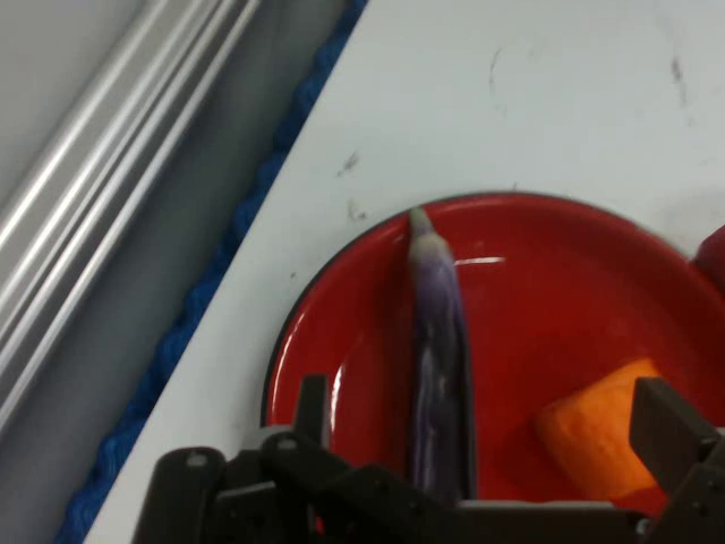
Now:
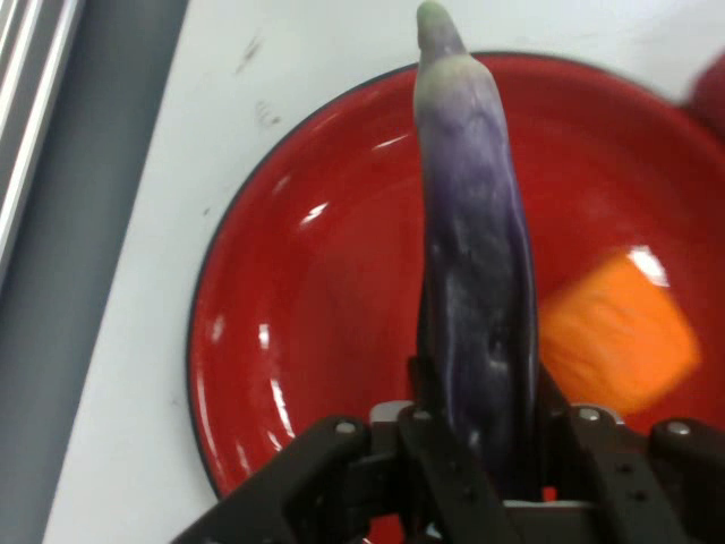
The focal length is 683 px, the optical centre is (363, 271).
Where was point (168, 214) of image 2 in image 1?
[259, 273]
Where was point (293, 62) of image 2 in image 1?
[384, 176]
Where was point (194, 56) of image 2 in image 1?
[306, 157]
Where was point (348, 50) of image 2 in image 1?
[428, 175]
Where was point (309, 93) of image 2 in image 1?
[392, 201]
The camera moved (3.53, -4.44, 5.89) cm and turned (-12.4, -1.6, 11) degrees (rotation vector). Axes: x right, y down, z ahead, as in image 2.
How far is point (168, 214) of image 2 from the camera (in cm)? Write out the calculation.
Same point in image 1: (259, 273)
Lens distortion: small
Without the rotation = (259, 273) rotated by (12.4, 1.6, -11) degrees = (264, 143)
Shift in x = 264 - 168 = 96 px
Pixels from centre = 264 - 363 = -99 px
Depth = (focal length * move right - pixels from centre * move ahead) / shift = (683 * 3.53 - (-99) * 5.89) / 96 = (2410.99 - (-583.11)) / 96 = 2994.1 / 96 = 31.2 cm
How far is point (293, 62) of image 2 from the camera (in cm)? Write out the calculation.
Same point in image 1: (384, 176)
Lens distortion: small
Without the rotation = (384, 176) rotated by (12.4, 1.6, -11) degrees = (370, 15)
Shift in x = 370 - 293 = 77 px
Pixels from centre = 370 - 363 = 7 px
Depth = (focal length * move right - pixels from centre * move ahead) / shift = (683 * 3.53 - 7 * 5.89) / 77 = (2410.99 - 41.23) / 77 = 2369.76 / 77 = 30.8 cm
